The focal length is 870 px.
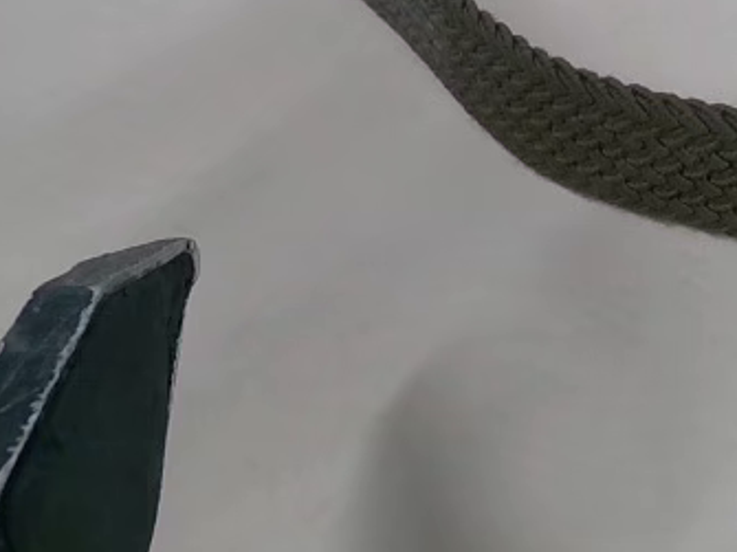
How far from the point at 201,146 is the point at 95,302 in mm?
100

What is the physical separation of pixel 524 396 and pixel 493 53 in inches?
2.40

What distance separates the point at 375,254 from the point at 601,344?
4.2 centimetres

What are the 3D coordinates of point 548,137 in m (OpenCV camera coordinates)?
(0.032, -0.025, 0.152)

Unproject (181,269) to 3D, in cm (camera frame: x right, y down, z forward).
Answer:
(-2.1, -0.1, 9.8)

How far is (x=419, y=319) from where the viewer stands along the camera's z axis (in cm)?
14.4

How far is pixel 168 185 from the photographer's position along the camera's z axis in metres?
0.166

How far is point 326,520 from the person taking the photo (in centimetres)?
12.6

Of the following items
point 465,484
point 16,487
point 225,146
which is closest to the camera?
point 16,487

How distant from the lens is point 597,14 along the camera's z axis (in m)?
0.186

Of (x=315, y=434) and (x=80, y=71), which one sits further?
(x=80, y=71)

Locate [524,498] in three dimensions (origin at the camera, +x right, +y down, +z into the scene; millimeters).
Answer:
(22, 31, 124)

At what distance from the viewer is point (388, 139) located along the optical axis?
0.547 ft

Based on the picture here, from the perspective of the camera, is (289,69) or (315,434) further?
(289,69)

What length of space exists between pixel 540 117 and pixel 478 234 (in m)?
0.024

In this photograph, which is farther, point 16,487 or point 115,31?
point 115,31

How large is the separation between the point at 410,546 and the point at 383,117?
0.083 m

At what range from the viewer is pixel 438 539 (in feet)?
0.403

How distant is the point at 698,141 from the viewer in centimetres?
14.1

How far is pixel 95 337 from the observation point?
7.4 centimetres

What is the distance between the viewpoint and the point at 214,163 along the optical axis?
169 millimetres

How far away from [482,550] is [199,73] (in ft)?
0.379

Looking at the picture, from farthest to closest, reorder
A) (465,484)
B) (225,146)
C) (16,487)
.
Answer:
(225,146) > (465,484) > (16,487)
